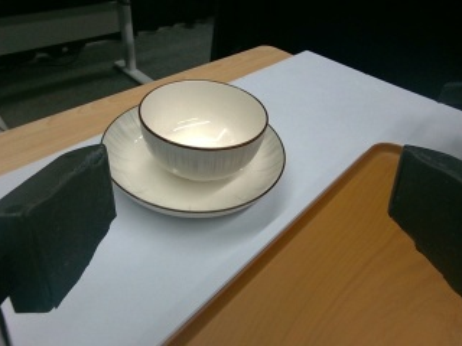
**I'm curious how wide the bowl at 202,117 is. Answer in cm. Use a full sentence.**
A grasp on the bowl at 202,117 requires a jaw opening of about 11.2 centimeters.

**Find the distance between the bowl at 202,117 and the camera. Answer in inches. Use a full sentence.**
The bowl at 202,117 lies at roughly 13.6 inches from the camera.

